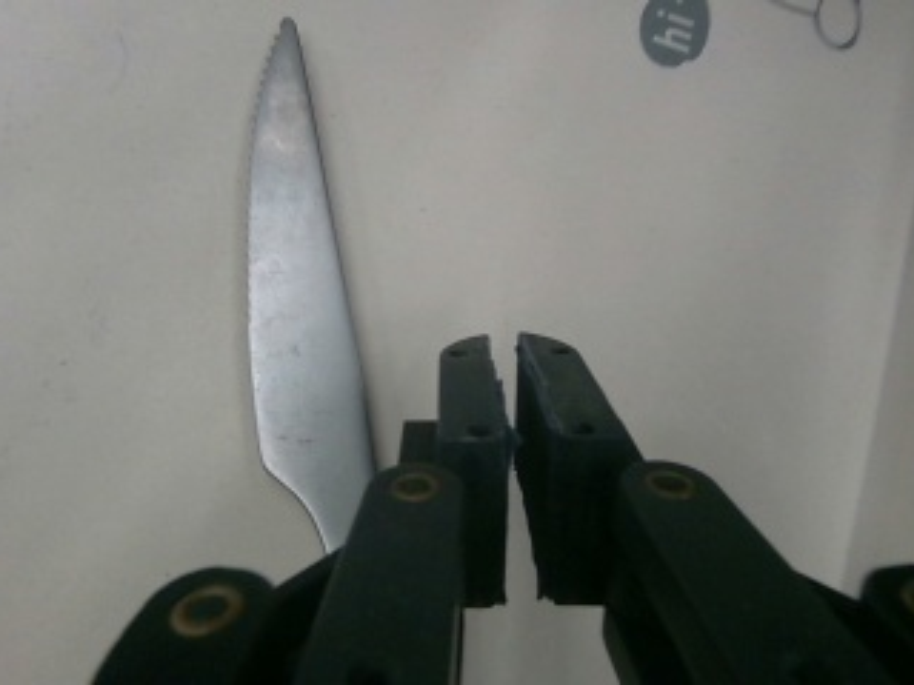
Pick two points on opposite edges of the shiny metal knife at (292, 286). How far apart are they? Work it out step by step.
True size ≈ 1.9 cm
Edge pixels: (248, 292), (342, 281)
Size in the image = √((342 − 248)² + (292 − 281)²) = 95 px
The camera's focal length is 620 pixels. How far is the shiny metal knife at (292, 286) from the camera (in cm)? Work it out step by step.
Distance = focal length × true size / size in the image = 620 × 1.9 / 95 = 12.4 cm
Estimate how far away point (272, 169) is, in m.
0.135
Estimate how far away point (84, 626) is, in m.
0.108
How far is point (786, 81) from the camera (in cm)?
16.6
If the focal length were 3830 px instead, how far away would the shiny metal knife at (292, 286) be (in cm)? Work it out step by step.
Distance = focal length × true size / size in the image = 3830 × 1.9 / 95 = 76.6 cm
